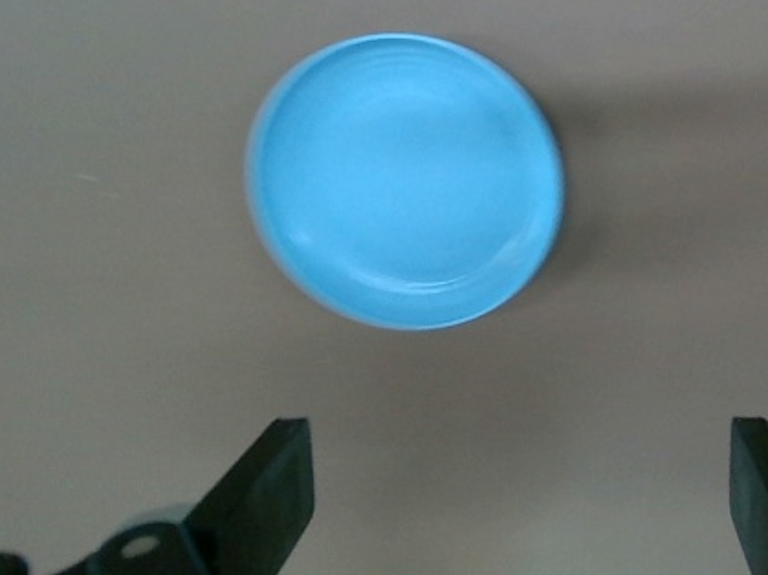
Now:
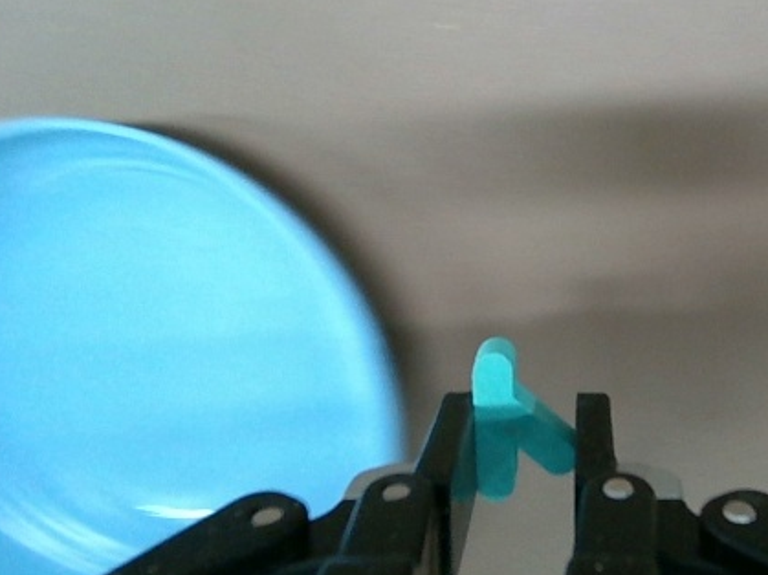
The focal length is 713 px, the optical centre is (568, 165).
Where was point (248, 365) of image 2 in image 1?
[471, 165]
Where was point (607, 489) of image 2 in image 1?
on the gripper
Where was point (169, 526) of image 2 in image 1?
[417, 259]
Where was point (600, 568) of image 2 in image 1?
on the gripper
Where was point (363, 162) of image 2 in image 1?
[540, 56]
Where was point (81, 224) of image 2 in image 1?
[383, 89]
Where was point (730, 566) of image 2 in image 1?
on the gripper
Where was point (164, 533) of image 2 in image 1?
[414, 263]
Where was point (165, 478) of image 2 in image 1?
[417, 232]
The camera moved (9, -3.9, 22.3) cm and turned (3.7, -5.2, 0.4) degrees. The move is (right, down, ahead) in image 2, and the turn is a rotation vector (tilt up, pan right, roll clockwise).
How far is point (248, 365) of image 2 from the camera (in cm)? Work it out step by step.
In image 1: (471, 165)
Lens distortion: small
Without the rotation = (471, 165) rotated by (-3.7, 5.2, -0.4) degrees = (536, 211)
Parallax in x = 536 - 248 = 288 px
Pixels from centre = 536 - 568 = -32 px
Depth = (focal length × move right - pixels from centre × move ahead) / parallax = (713 × 9 - (-32) × 22.3) / 288 = (6417 - (-713.6)) / 288 = 7130.6 / 288 = 24.8 cm
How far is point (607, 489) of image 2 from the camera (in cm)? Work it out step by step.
In image 1: it moves with the camera, so can't triangulate
Depth ≈ 11.6 cm
